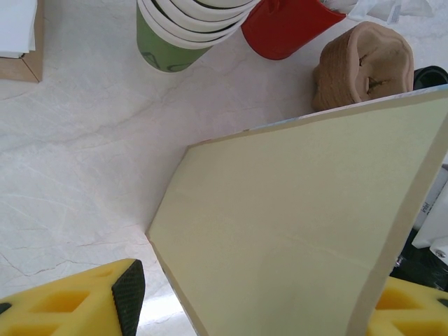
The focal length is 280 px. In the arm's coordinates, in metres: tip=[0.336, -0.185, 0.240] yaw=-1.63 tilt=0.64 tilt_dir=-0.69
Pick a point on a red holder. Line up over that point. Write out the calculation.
Red holder: at (286, 28)
Spot straight below the gripper: (138, 212)
Offset right in the picture ≈ 0.142 m
Offset up in the picture ≈ 0.194 m
Picture right, in the arm's axes = (cos(yaw), sin(yaw)) = (cos(-1.63), sin(-1.63)) = (-0.059, -0.998)
Picture up, in the arm's axes = (-sin(yaw), cos(yaw)) = (0.998, -0.059)
Move = offset right · picture right + offset up · picture up = 0.142 · (-0.059, -0.998) + 0.194 · (0.998, -0.059) = (0.185, -0.153) m
Goal = tip + move = (0.336, -0.185) + (0.185, -0.153) = (0.521, -0.338) m
Length of the move = √(0.185² + (-0.153)²) = 0.240 m
Lined up to begin with (within 0.02 m)? 0.240 ≥ 0.02, so no
